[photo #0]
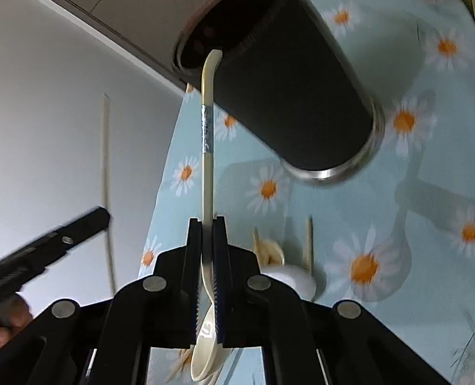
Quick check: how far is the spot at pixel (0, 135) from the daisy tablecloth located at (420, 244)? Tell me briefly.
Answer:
They're about 149.3 cm apart.
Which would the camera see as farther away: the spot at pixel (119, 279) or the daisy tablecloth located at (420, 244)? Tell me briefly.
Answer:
The spot at pixel (119, 279), by depth.
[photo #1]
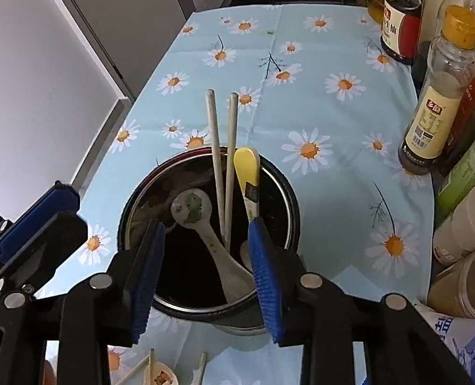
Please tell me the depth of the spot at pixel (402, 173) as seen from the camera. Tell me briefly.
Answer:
Maybe 31.1 cm.
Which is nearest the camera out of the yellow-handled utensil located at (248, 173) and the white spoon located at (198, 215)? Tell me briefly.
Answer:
Closer: the yellow-handled utensil
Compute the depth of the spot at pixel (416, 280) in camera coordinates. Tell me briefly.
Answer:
It's 25.2 cm away.
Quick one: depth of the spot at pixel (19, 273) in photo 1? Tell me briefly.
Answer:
Somewhere near 9.5 cm.
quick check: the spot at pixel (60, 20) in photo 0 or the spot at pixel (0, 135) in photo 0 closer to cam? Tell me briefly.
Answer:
The spot at pixel (0, 135) in photo 0, by the look of it.
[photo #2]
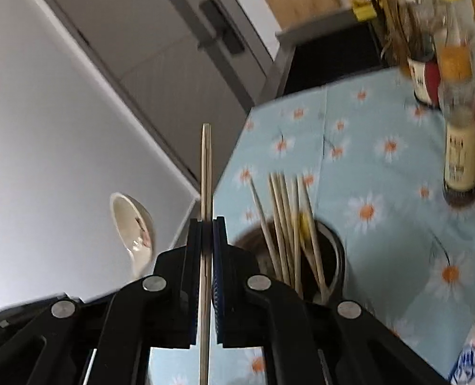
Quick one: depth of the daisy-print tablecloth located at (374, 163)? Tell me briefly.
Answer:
Around 43.3 cm.
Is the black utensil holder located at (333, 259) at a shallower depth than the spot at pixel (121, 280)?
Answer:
Yes.
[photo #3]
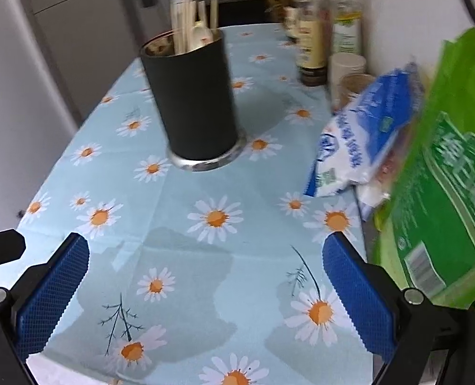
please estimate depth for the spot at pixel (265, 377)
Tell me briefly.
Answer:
Roughly 21.3 cm from the viewpoint.
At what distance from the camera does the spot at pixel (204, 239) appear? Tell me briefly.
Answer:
Around 31.7 cm.
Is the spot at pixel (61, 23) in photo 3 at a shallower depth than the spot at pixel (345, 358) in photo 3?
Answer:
No.
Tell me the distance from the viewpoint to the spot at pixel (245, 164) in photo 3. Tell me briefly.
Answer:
The depth is 38.6 cm.
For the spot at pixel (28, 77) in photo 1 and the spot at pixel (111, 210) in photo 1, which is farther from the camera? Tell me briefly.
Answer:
The spot at pixel (28, 77) in photo 1 is deeper.
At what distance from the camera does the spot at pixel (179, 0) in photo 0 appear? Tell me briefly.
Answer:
Estimated at 118.7 cm.
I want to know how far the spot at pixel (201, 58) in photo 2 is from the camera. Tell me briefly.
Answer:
That's 124.3 cm.
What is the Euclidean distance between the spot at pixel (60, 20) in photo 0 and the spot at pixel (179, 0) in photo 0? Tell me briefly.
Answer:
About 72.4 cm.
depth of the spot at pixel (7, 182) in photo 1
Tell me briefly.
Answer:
I'd estimate 112.6 cm.
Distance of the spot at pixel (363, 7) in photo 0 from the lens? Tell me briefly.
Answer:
The camera is 29.6 cm from the spot at pixel (363, 7) in photo 0.
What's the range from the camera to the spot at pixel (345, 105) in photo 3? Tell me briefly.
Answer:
Maybe 35.6 cm.
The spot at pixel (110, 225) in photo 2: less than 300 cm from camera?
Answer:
Yes.
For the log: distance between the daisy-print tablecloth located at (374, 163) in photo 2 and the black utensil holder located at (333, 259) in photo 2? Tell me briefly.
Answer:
Roughly 28.9 cm in a straight line.
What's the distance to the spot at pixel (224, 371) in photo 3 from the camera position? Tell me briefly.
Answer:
Roughly 22.0 cm from the viewpoint.
